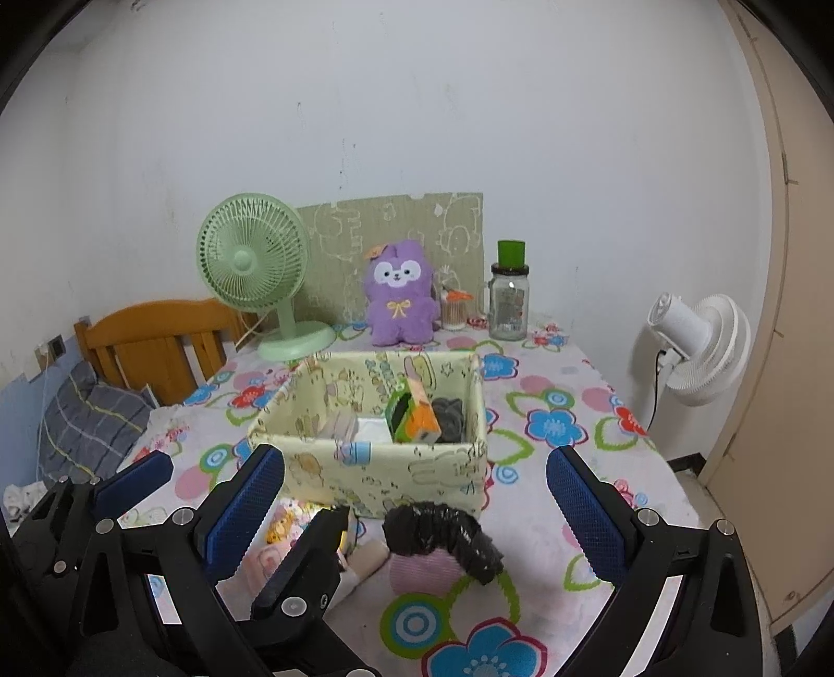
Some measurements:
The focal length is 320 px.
distance from camera to the pale yellow fabric box? Report lengths in cm. Leave out the unit.
22.7
For a two-finger grasp, how wide is the purple plush? Report lengths in cm. Leave out the unit.
13.3
Give the depth of the orange-green pack relative to the camera. Report lengths in cm. Leave out the unit.
28.1
